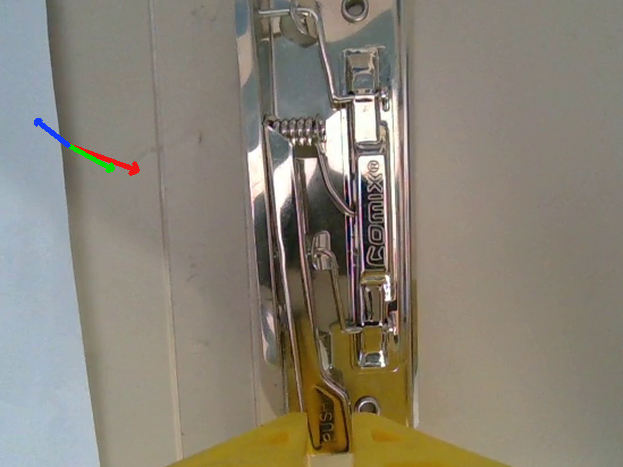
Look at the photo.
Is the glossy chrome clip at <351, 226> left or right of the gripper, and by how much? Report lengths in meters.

My estimate is 0.004 m right.

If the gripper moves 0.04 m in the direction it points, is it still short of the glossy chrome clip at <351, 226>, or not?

no

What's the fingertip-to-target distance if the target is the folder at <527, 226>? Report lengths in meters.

0.067 m from the fingertips.

